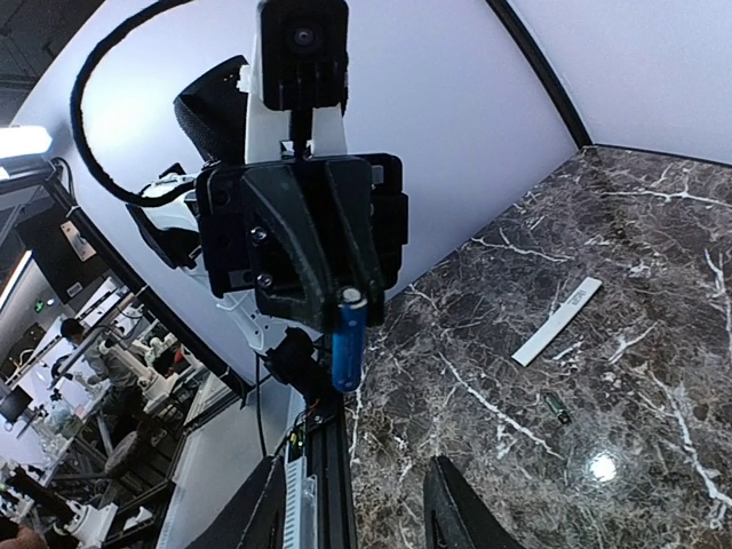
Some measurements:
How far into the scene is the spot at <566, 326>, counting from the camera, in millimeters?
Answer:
432mm.
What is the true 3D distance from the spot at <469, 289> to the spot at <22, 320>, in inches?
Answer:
It comes to 200in.
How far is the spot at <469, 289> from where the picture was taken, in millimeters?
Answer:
648mm from the camera.
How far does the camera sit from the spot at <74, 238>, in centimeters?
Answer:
Roughly 82cm.
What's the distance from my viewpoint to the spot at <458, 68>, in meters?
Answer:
0.72m or so.
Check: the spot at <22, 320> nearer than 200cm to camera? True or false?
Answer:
False
